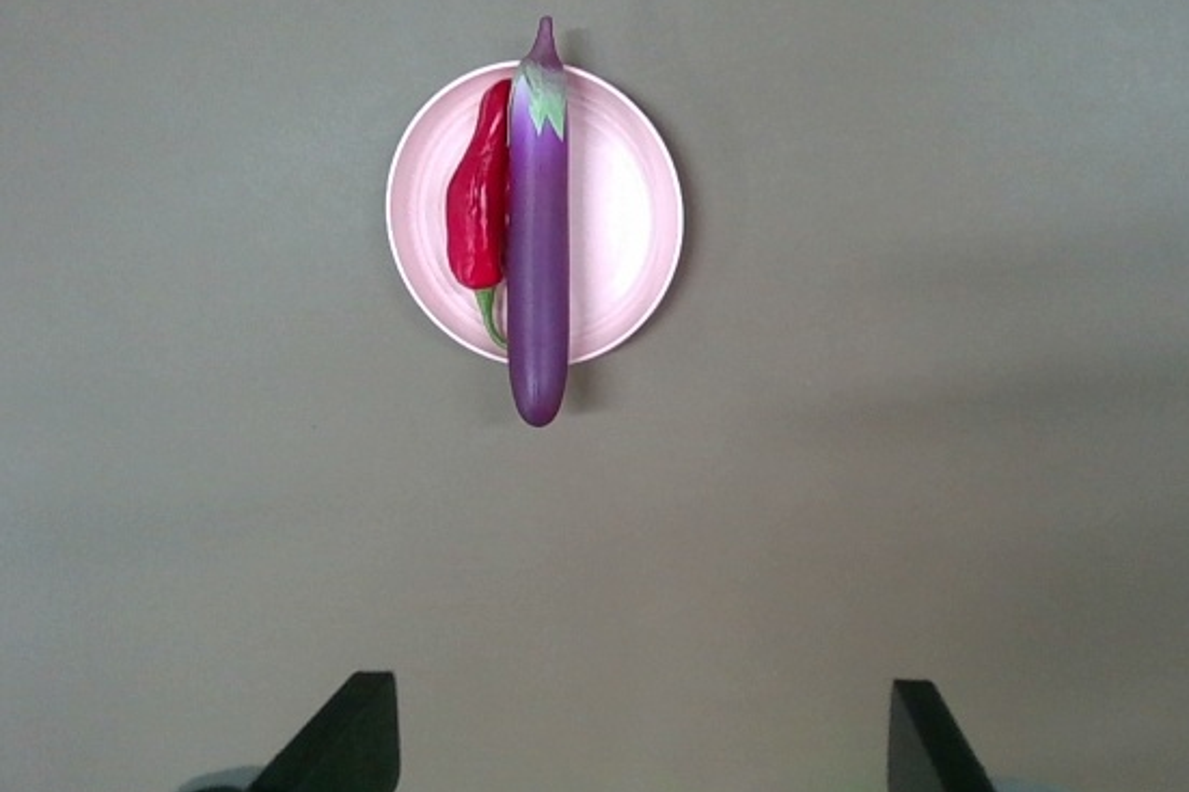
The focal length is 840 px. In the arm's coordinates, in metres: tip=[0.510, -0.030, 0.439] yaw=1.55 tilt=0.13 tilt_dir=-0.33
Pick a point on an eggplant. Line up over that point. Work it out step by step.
Eggplant: pixel (540, 143)
Spot straight below the gripper: (708, 367)
Error right in the picture ≈ -0.098 m
Error up in the picture ≈ 0.149 m
Picture right, in the arm's axes = (cos(yaw), sin(yaw)) = (cos(1.55), sin(1.55)) = (0.021, 1.000)
Picture up, in the arm's axes = (-sin(yaw), cos(yaw)) = (-1.000, 0.021)
Move = error right * picture right + error up * picture up = -0.098 * (0.021, 1.000) + 0.149 * (-1.000, 0.021) = (-0.151, -0.095) m
New position = tip + move = (0.510, -0.030) + (-0.151, -0.095) = (0.359, -0.125) m
Distance to move = sqrt((-0.151)^2 + (-0.095)^2) = 0.178 m
Lined up already (within 0.02 m)? 0.178 >= 0.02, so no
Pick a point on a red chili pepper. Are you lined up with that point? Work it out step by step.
Red chili pepper: pixel (477, 193)
Spot straight below the gripper: (708, 367)
Error right in the picture ≈ -0.143 m
Error up in the picture ≈ 0.121 m
Picture right, in the arm's axes = (cos(yaw), sin(yaw)) = (cos(1.55), sin(1.55)) = (0.021, 1.000)
Picture up, in the arm's axes = (-sin(yaw), cos(yaw)) = (-1.000, 0.021)
Move = error right * picture right + error up * picture up = -0.143 * (0.021, 1.000) + 0.121 * (-1.000, 0.021) = (-0.124, -0.140) m
New position = tip + move = (0.510, -0.030) + (-0.124, -0.140) = (0.386, -0.170) m
Distance to move = sqrt((-0.124)^2 + (-0.140)^2) = 0.187 m
Lined up (within 0.02 m)? 0.187 >= 0.02, so no
